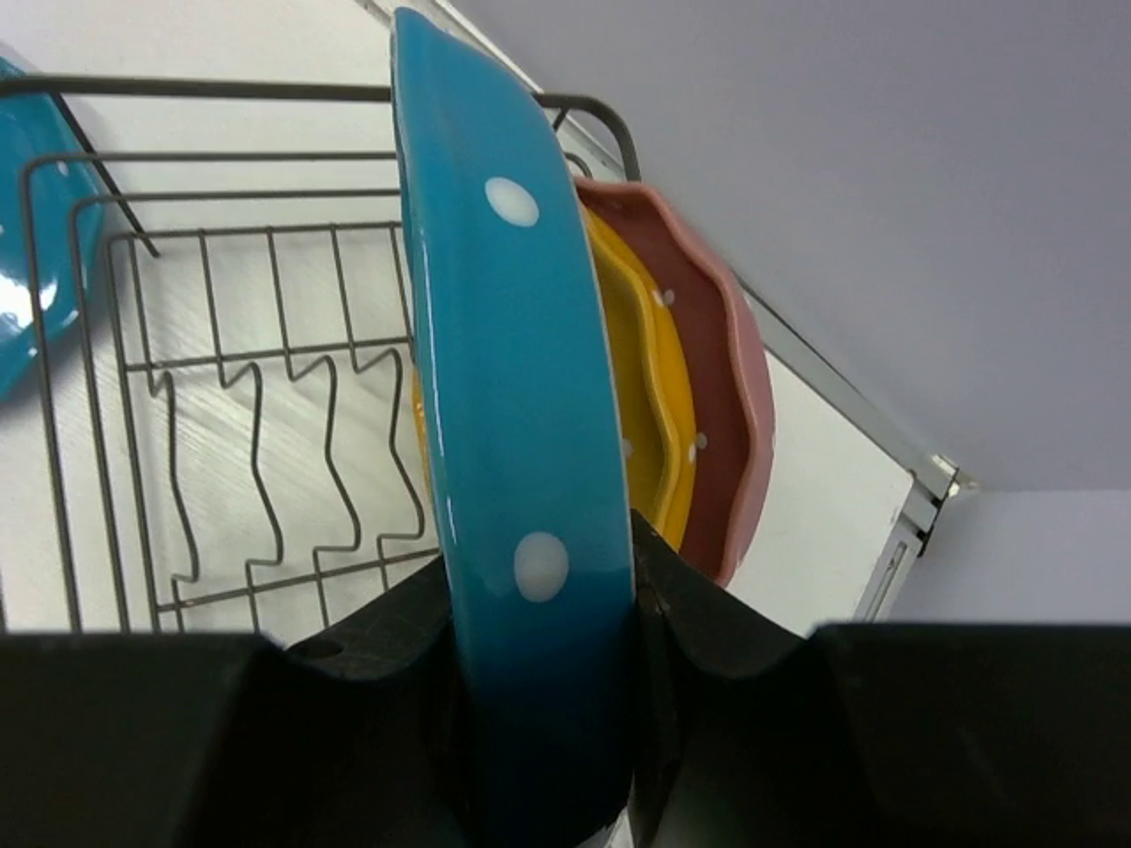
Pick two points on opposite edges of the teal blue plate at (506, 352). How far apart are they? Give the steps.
True span ~ 2.4 cm
Opposite edges: (428, 436), (617, 411)
Span in pixels = sqrt((617 - 428)**2 + (436 - 411)**2) = 191 px
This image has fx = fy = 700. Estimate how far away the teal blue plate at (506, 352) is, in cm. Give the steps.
Distance from the camera = focal length * true span / span in pixels = 700 * 2.4 / 191 = 8.8 cm
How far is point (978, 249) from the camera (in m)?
0.350
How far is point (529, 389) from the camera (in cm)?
8.5
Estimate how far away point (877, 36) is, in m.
0.289
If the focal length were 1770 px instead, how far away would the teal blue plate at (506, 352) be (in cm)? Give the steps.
Distance from the camera = focal length * true span / span in pixels = 1770 * 2.4 / 191 = 22.2 cm
